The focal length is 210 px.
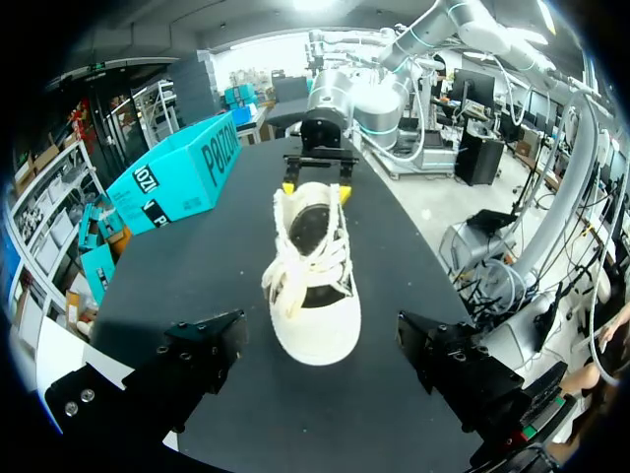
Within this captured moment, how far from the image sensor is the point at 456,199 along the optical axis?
159.0 cm

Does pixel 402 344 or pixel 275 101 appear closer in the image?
pixel 402 344

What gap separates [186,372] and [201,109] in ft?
6.424

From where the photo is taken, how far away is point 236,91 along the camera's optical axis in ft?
4.542

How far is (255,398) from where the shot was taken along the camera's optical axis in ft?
0.542

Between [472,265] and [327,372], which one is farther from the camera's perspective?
[472,265]

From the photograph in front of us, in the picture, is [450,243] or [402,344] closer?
[402,344]

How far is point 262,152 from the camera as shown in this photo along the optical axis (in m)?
0.618

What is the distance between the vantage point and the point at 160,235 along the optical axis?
0.373m

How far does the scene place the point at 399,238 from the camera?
305mm

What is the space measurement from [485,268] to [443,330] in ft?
3.108

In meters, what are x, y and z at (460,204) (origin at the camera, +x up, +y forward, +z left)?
(0.355, 1.541, -1.208)

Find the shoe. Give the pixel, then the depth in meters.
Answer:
[313, 286], 0.186 meters

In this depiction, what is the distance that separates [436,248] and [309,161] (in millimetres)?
1165

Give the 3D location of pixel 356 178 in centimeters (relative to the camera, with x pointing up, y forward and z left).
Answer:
(14.4, 43.8, -7.1)

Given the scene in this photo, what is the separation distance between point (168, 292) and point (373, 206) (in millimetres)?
388

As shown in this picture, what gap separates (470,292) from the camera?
83.4 centimetres

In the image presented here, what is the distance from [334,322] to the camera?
0.180 metres
